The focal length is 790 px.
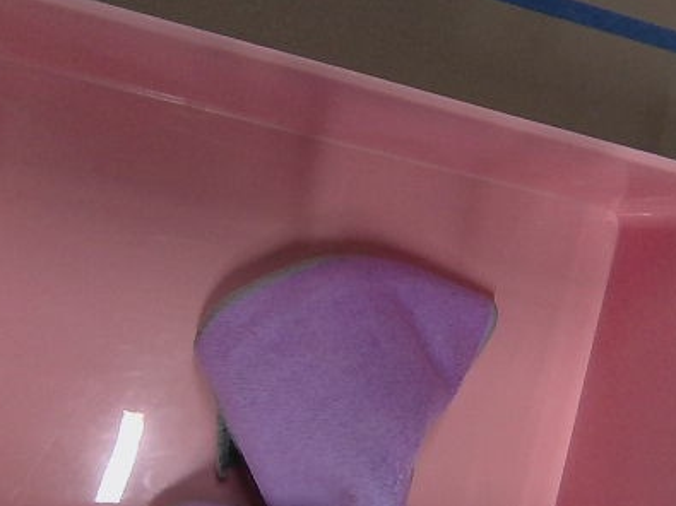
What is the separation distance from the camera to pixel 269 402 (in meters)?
0.31

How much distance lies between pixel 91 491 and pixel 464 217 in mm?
209

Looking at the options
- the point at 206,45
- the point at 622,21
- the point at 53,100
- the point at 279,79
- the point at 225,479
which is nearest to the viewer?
the point at 206,45

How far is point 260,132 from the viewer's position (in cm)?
35.4

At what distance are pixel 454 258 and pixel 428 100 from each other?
0.13 metres

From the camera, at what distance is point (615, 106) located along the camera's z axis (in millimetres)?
388

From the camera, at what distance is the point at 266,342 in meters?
0.32

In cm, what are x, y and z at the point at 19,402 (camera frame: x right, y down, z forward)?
(-13.4, 6.4, 34.0)

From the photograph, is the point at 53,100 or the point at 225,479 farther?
the point at 225,479

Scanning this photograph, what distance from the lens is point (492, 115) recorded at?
0.27 m

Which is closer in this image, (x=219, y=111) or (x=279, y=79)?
(x=279, y=79)

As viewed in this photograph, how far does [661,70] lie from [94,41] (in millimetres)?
269

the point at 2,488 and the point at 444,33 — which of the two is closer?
the point at 2,488

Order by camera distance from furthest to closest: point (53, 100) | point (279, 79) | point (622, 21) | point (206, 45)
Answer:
point (622, 21)
point (53, 100)
point (279, 79)
point (206, 45)

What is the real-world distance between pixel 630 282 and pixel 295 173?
169 millimetres

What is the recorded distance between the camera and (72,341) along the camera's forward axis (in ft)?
1.13

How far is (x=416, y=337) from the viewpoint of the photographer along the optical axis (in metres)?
0.34

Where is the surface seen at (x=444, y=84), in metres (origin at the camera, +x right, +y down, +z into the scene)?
(0.049, -0.078, 0.370)

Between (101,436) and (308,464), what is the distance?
0.323 ft

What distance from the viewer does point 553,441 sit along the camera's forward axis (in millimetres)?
392

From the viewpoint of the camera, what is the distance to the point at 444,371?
34.4cm

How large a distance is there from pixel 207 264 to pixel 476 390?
143mm

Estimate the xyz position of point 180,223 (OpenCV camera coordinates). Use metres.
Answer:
(-0.068, -0.013, 0.349)
